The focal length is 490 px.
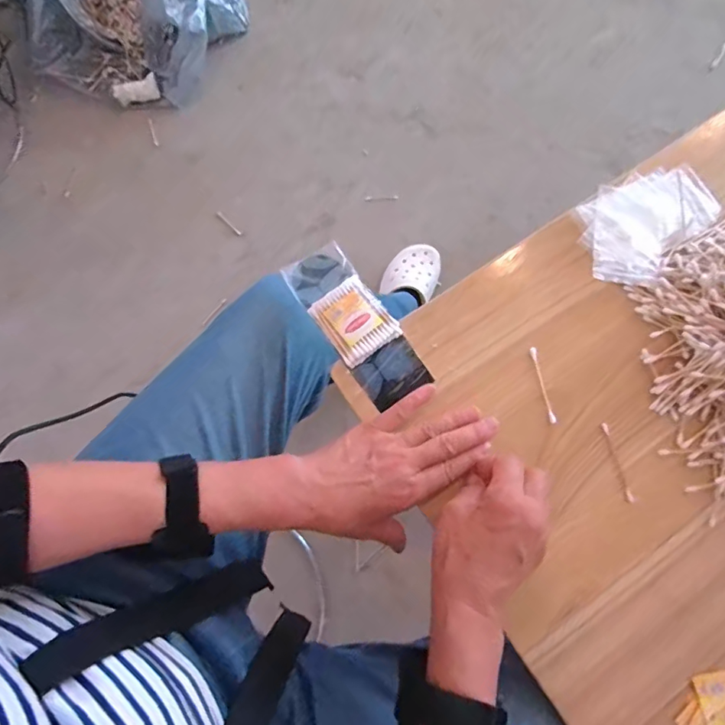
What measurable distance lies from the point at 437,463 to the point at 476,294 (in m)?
0.172

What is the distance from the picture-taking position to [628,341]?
0.465 metres

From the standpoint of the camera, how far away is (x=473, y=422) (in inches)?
16.94

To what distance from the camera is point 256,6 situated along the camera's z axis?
45.55 inches

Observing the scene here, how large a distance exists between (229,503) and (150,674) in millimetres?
112

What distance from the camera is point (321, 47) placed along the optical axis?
1.141 m

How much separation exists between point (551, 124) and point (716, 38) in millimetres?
511

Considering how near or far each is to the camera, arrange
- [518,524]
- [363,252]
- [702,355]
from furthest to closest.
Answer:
[363,252], [702,355], [518,524]

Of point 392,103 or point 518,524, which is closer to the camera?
point 518,524

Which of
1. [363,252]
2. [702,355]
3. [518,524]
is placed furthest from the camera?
[363,252]

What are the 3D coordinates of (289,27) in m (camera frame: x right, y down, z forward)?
(-0.172, -0.789, 1.149)

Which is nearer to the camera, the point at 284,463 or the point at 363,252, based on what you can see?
the point at 284,463

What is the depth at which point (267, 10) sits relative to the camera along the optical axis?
1.158 metres

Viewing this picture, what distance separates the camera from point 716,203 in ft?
1.633

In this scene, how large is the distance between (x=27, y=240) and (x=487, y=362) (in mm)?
1041

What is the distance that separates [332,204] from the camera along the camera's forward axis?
107.2cm

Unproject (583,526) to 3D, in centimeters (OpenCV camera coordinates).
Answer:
(19.3, 14.3, 42.6)

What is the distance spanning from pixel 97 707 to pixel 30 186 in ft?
3.544

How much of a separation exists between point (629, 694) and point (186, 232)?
105.7 cm

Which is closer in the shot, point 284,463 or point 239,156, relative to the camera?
point 284,463

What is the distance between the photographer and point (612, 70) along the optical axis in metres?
1.115

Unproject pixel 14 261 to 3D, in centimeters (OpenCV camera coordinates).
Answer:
(-73.3, -21.2, 102.8)

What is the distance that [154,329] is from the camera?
1017mm
